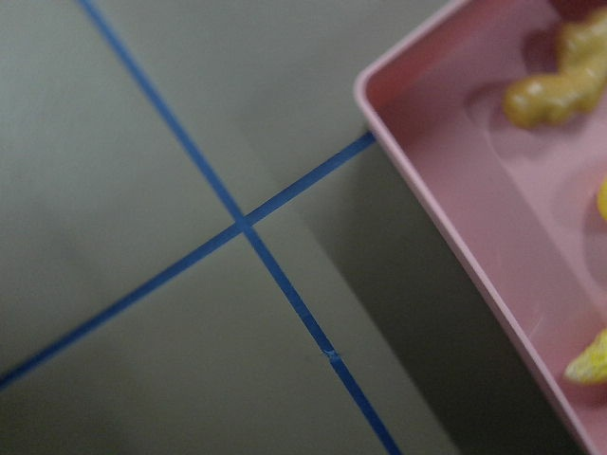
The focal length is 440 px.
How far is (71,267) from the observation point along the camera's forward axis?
393 mm

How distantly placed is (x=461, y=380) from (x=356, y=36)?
0.973 feet

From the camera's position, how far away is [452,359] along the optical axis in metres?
0.371

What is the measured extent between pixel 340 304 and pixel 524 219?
0.162 metres

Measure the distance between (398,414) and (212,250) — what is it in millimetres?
214

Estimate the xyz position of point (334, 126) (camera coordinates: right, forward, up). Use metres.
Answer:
(0.025, 0.360, 0.085)

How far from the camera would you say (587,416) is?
1.163 feet

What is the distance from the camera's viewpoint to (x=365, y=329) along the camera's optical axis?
37.5 centimetres

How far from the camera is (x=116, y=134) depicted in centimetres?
37.7

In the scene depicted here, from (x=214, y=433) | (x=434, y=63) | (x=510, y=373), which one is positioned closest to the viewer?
(x=434, y=63)

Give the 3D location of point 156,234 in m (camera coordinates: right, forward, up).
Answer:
(-0.128, 0.383, -0.004)

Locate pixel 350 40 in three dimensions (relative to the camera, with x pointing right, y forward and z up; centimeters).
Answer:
(3.7, 35.1, 15.1)

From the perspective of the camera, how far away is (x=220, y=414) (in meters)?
0.395

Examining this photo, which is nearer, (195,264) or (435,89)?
(435,89)

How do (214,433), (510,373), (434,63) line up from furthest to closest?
(214,433) > (510,373) > (434,63)

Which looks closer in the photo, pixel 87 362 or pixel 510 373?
pixel 510 373

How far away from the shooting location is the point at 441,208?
1.154 feet

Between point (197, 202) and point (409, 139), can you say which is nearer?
point (409, 139)

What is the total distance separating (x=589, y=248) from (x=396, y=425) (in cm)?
21.4

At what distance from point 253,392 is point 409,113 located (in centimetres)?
27.2

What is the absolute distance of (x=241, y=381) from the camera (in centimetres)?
39.0

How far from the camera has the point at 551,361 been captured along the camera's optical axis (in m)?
0.357

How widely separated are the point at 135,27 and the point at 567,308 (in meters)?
0.421
